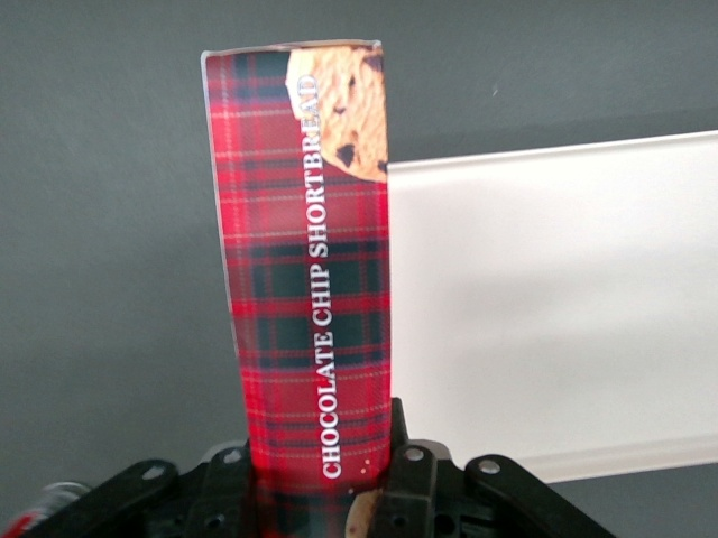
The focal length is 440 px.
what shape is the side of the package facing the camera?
it's a long, narrow rectangle.
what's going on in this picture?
a black gripper is holding a red tartan box of chocolate chip shortbread above a grey surface, with a plain white object beside it.
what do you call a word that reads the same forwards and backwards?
it's called a palindrome, like "level".
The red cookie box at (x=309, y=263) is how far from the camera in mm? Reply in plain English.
It's about 102 millimetres away.
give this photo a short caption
tartan shortbread box in a gripper
